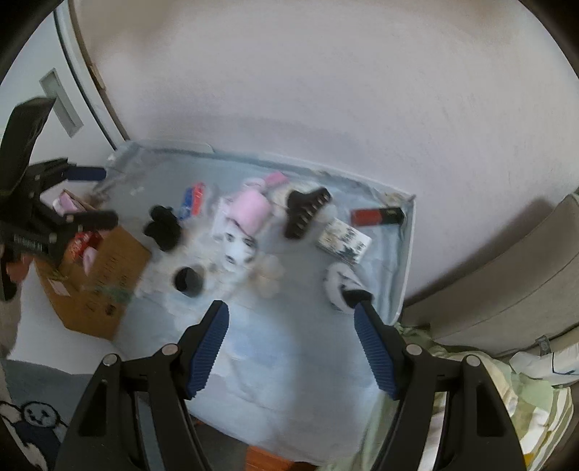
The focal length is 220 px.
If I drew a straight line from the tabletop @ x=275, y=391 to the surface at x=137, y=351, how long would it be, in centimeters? 19.8
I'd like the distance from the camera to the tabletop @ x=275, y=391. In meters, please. 0.210
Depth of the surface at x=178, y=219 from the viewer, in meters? 0.312
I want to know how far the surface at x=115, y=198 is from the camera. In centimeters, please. 37.5
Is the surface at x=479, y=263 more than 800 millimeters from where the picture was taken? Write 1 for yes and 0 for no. 0
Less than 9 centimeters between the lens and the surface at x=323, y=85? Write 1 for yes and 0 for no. 0
